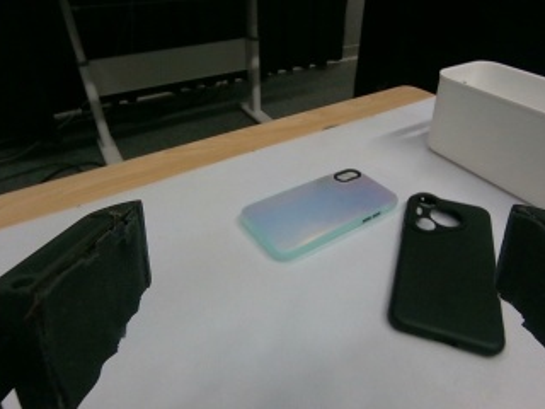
Q1. Is the separation between the black phone case seen at (443, 271) and the camera under 200mm? Return a boolean.
A1. False

Q2. Is the separation between the long white bin seen at (540, 132) and the camera under 700mm? Return a boolean.
A2. True

Q3. Is the separation between pixel (109, 389) and the camera under 100mm? Return a boolean.
A3. False

